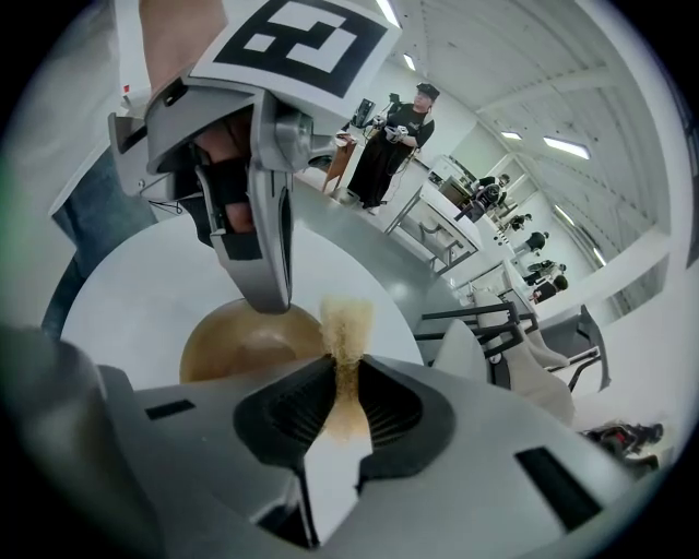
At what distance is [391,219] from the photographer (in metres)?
1.949

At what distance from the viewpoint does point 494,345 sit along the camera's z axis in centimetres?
60.4

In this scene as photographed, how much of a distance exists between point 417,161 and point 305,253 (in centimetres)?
573.4

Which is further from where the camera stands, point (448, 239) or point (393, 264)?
point (448, 239)

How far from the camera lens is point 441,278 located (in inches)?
58.17

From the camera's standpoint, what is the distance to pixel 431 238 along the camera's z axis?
1.526m

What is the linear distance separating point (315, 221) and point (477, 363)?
51.94 inches

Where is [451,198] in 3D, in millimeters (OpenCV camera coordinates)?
(1847, -1398, 2574)

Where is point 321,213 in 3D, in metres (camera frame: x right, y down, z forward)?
(-0.236, -0.500, 1.289)

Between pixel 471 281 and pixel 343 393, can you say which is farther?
pixel 471 281

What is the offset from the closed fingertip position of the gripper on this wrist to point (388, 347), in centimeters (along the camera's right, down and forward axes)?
(5.4, 3.9, 8.7)

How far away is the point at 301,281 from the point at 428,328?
3.814 ft

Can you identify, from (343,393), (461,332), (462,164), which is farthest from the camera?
(462,164)

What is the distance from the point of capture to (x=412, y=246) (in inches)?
66.77

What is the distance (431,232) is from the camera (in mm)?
1459

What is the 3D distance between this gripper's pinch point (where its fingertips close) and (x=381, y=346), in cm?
10.3

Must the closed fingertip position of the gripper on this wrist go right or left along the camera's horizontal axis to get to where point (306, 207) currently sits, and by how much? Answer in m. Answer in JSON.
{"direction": "left", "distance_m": 0.350}

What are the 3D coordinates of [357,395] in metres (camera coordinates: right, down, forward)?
(0.005, 0.081, 0.095)

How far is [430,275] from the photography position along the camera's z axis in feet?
4.683

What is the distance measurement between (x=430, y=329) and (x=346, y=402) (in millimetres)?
1210

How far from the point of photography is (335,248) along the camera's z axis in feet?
0.798

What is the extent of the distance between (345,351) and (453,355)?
62.0 cm

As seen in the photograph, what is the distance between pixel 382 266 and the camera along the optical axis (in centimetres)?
123.9

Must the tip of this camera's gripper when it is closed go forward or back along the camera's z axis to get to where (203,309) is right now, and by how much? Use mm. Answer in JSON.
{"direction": "forward", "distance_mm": 29}

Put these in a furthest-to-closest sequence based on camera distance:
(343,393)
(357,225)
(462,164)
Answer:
(462,164) > (357,225) > (343,393)

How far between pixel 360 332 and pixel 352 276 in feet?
0.431

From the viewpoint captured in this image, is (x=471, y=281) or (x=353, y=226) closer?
(x=353, y=226)
